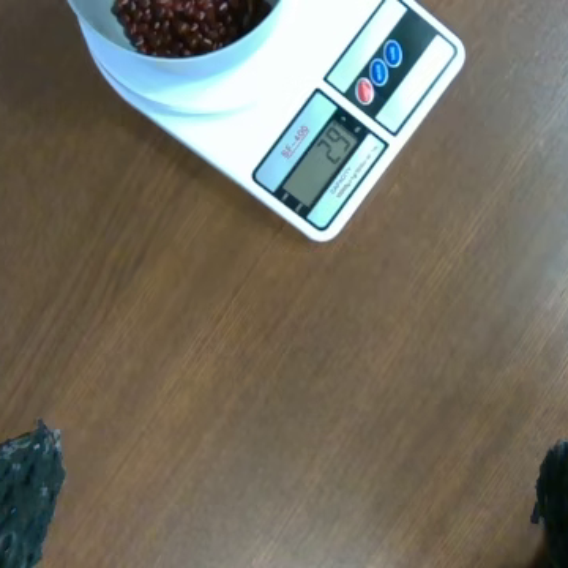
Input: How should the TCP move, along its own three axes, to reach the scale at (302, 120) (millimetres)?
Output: 4 mm to the left, 25 mm up and 249 mm forward
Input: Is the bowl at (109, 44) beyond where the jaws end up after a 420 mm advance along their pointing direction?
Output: nope
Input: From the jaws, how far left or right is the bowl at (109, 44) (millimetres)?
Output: 95 mm to the left
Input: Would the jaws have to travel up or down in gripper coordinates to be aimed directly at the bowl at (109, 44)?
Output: up
